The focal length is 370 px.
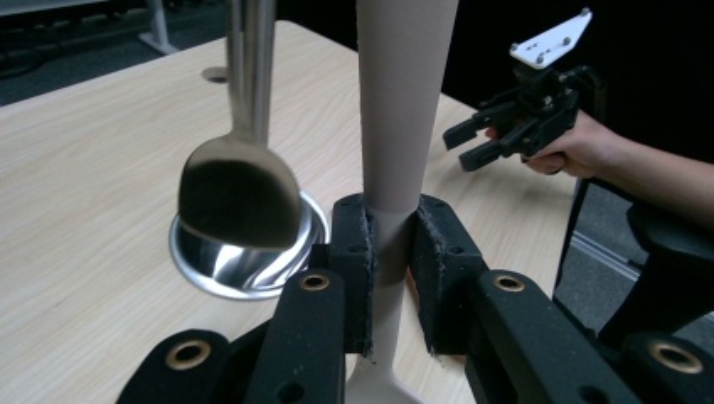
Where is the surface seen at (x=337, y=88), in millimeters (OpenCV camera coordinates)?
(-31, -181, 579)

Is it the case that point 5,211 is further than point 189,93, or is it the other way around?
point 189,93

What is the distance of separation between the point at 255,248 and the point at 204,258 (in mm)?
96

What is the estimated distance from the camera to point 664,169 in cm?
40.7

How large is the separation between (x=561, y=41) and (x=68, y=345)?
0.48 meters

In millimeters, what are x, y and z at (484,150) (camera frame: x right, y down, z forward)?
(134, -55, 387)

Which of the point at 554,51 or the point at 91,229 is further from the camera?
the point at 554,51

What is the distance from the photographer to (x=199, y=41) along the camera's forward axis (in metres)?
1.94

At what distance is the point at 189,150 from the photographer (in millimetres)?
416

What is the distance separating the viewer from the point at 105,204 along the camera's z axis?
0.34 meters

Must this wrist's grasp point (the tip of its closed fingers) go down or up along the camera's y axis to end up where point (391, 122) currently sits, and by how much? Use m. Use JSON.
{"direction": "up", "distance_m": 0.022}

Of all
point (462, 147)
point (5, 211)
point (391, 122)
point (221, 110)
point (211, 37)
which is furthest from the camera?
point (211, 37)

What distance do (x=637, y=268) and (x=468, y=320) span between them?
5.538 feet

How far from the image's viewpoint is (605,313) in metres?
1.21

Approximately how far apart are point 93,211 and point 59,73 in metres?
1.64

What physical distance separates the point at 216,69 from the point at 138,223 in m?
0.30

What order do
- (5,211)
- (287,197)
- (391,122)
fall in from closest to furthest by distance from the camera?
(391,122) → (287,197) → (5,211)

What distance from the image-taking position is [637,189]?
0.43 metres

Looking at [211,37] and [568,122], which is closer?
[568,122]

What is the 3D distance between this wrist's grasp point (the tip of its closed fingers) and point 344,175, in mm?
331

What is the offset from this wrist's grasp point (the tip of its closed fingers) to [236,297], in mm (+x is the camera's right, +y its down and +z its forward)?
(-110, 72, 192)

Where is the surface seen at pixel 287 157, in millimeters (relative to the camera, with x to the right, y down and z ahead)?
(-85, -55, 444)

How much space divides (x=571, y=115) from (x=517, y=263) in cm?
16.5

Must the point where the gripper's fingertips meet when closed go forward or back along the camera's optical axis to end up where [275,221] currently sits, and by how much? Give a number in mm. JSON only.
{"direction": "forward", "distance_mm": 118}

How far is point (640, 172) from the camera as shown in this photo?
41.0 cm

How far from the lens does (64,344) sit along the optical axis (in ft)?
0.84

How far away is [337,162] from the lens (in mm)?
457
